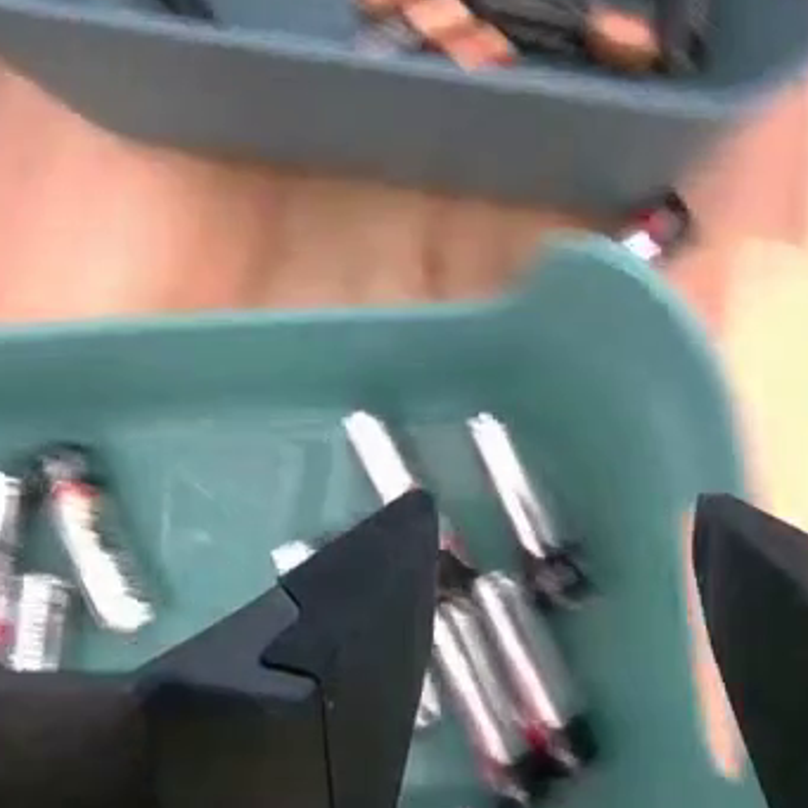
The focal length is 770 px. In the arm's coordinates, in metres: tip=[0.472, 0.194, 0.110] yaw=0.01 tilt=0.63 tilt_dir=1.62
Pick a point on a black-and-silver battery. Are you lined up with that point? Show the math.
Black-and-silver battery: pixel (558, 581)
Spot straight below the gripper: (559, 568)
Error right in the image ≈ 0.000 m
Error up in the image ≈ -0.003 m
Image right, in the arm's axes = (cos(yaw), sin(yaw)) = (cos(0.01), sin(0.01)) = (1.000, 0.010)
Image up, in the arm's axes = (-sin(yaw), cos(yaw)) = (-0.010, 1.000)
Move = error right * image right + error up * image up = 0.000 * (1.000, 0.010) + (-0.003) * (-0.010, 1.000) = (0.000, -0.003) m
Target = tip + move = (0.472, 0.194) + (0.000, -0.003) = (0.472, 0.191) m
Length of the move = sqrt(0.000^2 + (-0.003)^2) = 0.003 m
Lined up (within 0.02 m)? 0.003 < 0.02, so yes
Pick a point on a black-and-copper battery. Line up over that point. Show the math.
Black-and-copper battery: pixel (105, 569)
Spot straight below the gripper: (559, 568)
Error right in the image ≈ -0.112 m
Error up in the image ≈ 0.000 m
Image right, in the arm's axes = (cos(yaw), sin(yaw)) = (cos(0.01), sin(0.01)) = (1.000, 0.010)
Image up, in the arm's axes = (-sin(yaw), cos(yaw)) = (-0.010, 1.000)
Move = error right * image right + error up * image up = -0.112 * (1.000, 0.010) + 0.000 * (-0.010, 1.000) = (-0.112, -0.001) m
Target = tip + move = (0.472, 0.194) + (-0.112, -0.001) = (0.360, 0.193) m
Length of the move = sqrt((-0.112)^2 + (-0.001)^2) = 0.112 m
Lined up already (within 0.02 m)? 0.112 >= 0.02, so no
